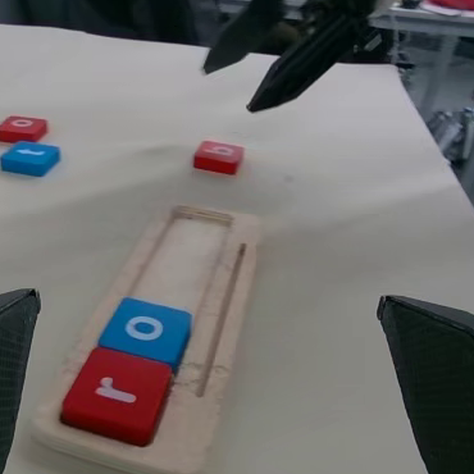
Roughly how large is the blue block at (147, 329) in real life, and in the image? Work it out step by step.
Physical size ≈ 3.0 cm
Edge pixels: (111, 318), (186, 342)
Apparent size = sqrt((186 - 111)^2 + (342 - 318)^2) = 79 px
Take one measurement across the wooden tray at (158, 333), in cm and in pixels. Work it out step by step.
Physical size ≈ 5.8 cm
Edge pixels: (94, 314), (232, 357)
Apparent size = sqrt((232 - 94)^2 + (357 - 314)^2) = 145 px
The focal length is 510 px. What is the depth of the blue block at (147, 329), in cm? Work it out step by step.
Depth = focal length * physical size / apparent size = 510 * 3.0 / 79 = 19.4 cm
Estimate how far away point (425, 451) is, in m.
0.084
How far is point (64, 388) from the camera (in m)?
0.169
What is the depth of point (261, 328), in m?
0.214
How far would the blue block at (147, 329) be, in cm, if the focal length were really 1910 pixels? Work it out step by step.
Depth = focal length * physical size / apparent size = 1910 * 3.0 / 79 = 72.5 cm
